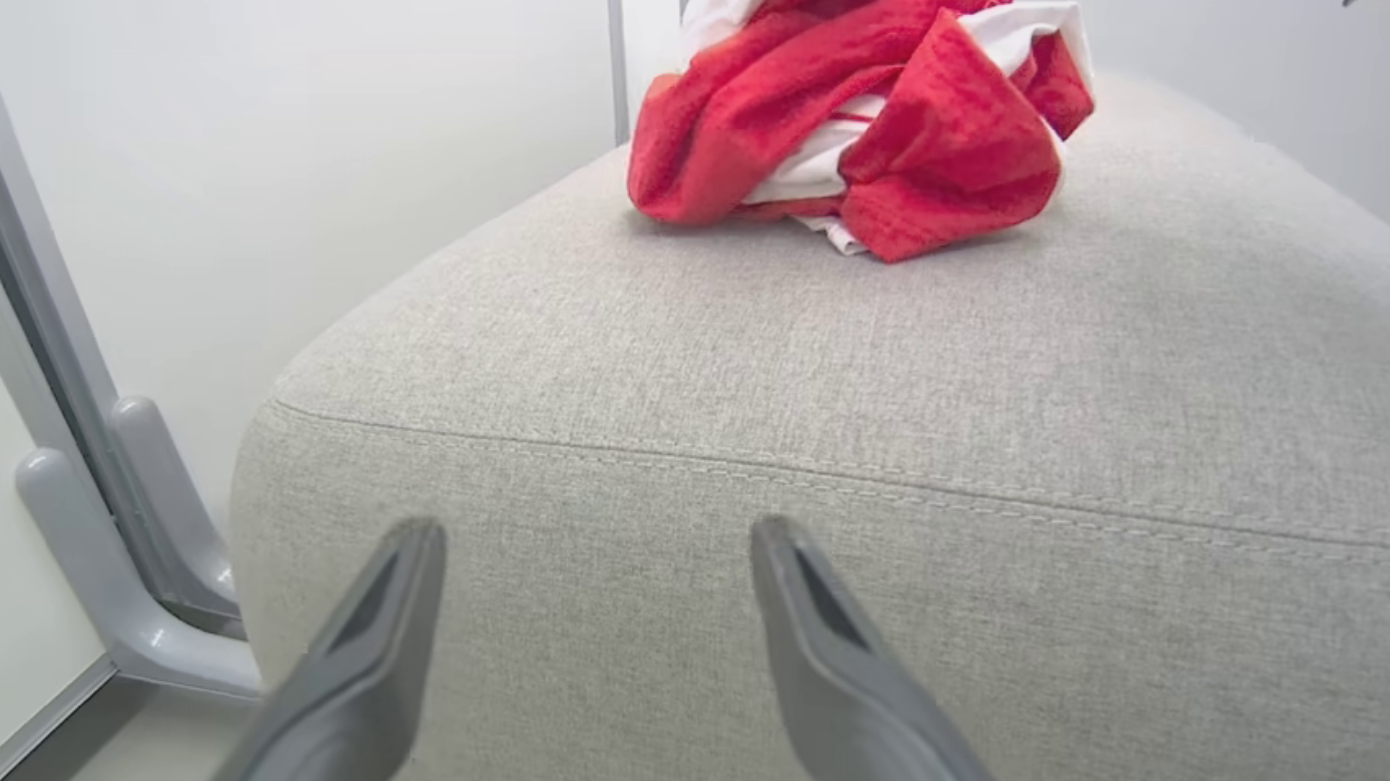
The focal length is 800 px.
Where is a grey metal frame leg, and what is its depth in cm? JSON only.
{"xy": [117, 559], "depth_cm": 59.0}
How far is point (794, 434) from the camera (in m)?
0.264
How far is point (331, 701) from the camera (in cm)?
7.6
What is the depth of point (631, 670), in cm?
28.8
